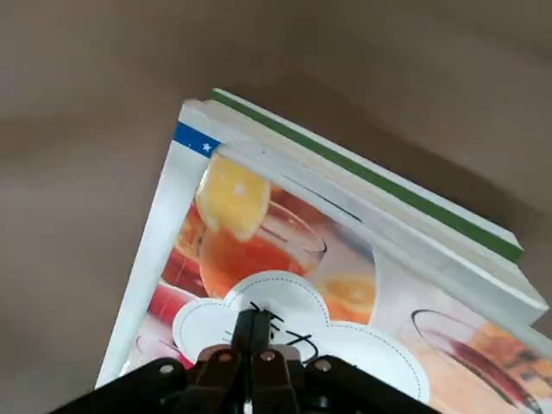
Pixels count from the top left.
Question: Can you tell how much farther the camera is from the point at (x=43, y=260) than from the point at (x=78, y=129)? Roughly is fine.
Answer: 0.05 m

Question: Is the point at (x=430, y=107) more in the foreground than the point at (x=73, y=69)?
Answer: yep

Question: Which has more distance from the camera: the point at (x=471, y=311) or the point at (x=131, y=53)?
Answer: the point at (x=131, y=53)

